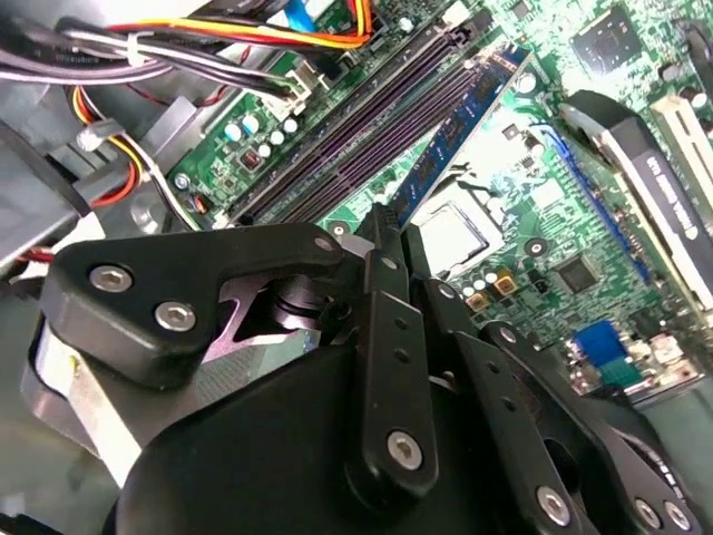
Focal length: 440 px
Tell me how far it is between the point at (x=617, y=19) and the point at (x=169, y=385). I need it in centimetres.
Roughly 21.0 centimetres
Find the depth of the point at (x=347, y=116). I need it in centimetres.
Roughly 18.4 centimetres
Depth to the point at (x=617, y=19), please. I need it in centimetres.
Roughly 17.7 centimetres
What depth does the camera see the point at (x=492, y=178) at (centimetres)?
Roughly 21.8 centimetres
Next: the point at (x=169, y=385) or the point at (x=78, y=106), which is closer to the camera?
The point at (x=169, y=385)
